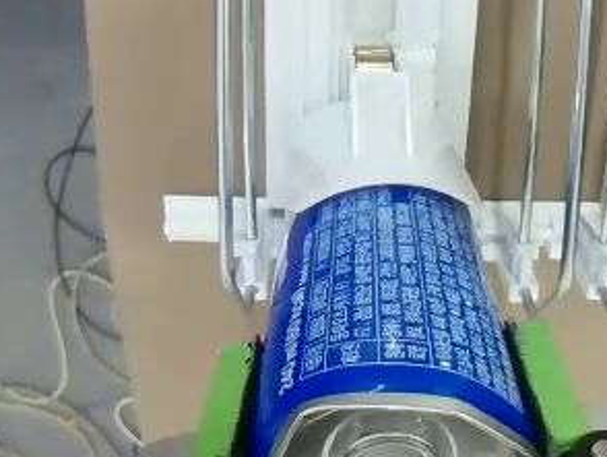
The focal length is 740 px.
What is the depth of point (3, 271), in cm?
131.3
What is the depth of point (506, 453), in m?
0.115
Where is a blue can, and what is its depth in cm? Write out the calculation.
Location: (385, 321)
Edge pixels: (257, 385), (523, 385)
Apparent size = 523 - 257 = 266 px
True size ≈ 4.7 cm
Depth = focal length * true size / apparent size = 740 * 4.7 / 266 = 13.1 cm
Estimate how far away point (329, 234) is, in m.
0.157
